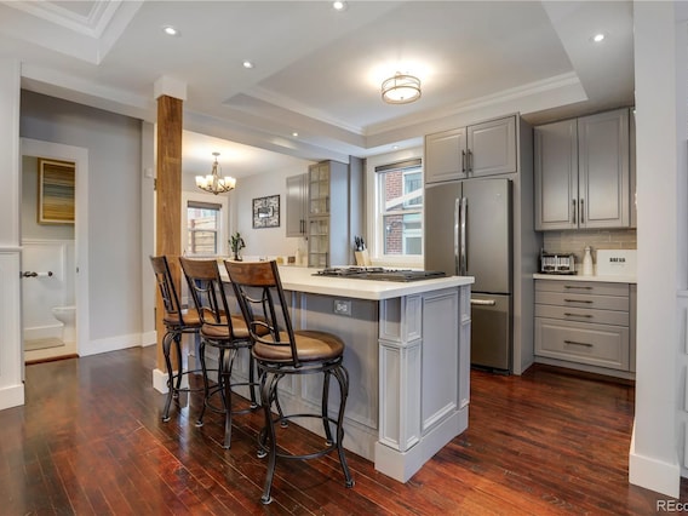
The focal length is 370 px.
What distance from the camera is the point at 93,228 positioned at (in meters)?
4.01

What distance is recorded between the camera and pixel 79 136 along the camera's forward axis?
388cm

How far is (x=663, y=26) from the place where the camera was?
1.69m

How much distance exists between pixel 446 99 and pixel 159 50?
8.82 ft

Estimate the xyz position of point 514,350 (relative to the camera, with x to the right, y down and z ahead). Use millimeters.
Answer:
(1587, 863, 3431)

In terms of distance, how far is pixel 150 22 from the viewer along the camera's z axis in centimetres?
227

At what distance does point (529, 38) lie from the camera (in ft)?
8.83

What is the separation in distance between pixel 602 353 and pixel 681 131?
217cm

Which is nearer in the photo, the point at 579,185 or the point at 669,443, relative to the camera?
the point at 669,443

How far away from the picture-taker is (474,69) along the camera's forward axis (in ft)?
10.5

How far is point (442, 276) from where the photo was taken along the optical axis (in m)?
2.32

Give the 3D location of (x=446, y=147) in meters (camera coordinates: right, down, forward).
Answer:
(1.09, -1.18, 3.93)

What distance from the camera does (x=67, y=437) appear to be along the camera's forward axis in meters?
2.22

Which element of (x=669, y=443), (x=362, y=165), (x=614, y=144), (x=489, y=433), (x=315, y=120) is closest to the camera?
(x=669, y=443)

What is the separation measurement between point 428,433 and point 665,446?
42.3 inches

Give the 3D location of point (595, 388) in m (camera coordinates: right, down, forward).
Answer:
(2.07, 1.07, 3.03)

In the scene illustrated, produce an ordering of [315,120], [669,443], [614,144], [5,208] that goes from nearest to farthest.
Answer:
[669,443] → [5,208] → [614,144] → [315,120]

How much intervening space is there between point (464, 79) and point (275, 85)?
1.79 m

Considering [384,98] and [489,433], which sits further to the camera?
[384,98]

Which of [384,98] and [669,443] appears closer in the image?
[669,443]

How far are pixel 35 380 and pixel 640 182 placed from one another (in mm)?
4531

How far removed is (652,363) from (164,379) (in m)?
3.16

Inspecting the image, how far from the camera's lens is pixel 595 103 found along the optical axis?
126 inches
